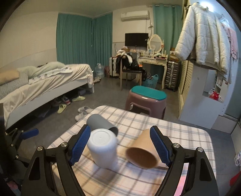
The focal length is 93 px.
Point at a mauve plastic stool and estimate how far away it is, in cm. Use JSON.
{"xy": [147, 99], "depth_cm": 67.8}
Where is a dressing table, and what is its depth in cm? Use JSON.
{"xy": [153, 60], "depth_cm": 198.2}
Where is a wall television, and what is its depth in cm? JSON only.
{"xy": [136, 39], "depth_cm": 227.5}
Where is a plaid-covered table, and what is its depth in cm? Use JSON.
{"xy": [188, 135], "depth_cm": 28.2}
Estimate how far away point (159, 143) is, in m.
0.081
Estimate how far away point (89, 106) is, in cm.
141.7
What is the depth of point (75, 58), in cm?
274.8
